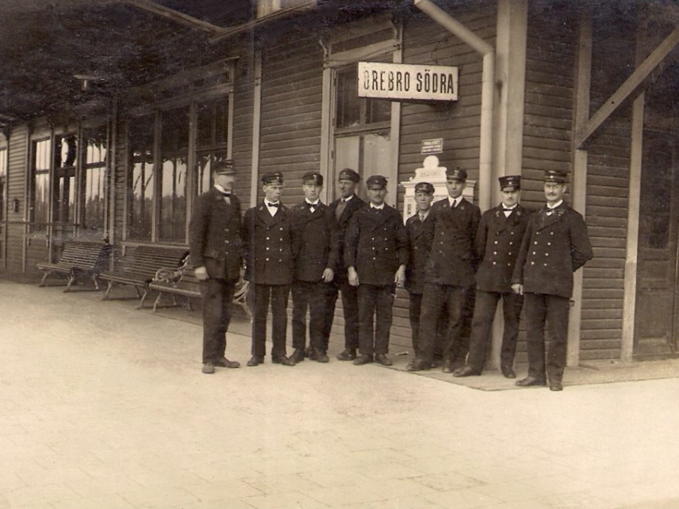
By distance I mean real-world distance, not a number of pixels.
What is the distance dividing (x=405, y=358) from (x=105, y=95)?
33.5ft

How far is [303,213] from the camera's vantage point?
330 inches

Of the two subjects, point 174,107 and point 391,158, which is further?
point 174,107

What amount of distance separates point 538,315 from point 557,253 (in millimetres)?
582

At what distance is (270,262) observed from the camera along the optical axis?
26.8ft

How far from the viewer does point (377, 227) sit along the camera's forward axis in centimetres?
823

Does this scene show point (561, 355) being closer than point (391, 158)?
Yes

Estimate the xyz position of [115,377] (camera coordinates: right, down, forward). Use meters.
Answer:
(-1.95, 1.07, 7.35)

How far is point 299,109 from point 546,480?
23.7 ft

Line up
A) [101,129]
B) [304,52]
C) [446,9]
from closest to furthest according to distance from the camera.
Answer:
[446,9] → [304,52] → [101,129]

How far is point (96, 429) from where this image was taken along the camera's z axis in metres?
5.55

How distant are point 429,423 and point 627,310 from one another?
3837 millimetres

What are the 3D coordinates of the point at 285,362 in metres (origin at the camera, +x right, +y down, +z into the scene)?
(-0.52, 1.05, 8.19)

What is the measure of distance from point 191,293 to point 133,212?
16.0 ft

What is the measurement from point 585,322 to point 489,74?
2702mm

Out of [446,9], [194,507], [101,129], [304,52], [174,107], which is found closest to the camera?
[194,507]

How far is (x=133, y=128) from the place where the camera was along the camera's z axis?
1580 centimetres

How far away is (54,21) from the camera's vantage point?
12.7 meters

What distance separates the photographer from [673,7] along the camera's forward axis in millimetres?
8019

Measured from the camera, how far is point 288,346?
9703mm

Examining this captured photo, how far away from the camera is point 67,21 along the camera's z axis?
1275 centimetres

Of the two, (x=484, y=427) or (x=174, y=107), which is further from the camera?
(x=174, y=107)

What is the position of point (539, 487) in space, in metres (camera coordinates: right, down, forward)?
(1.08, 1.26, 4.56)
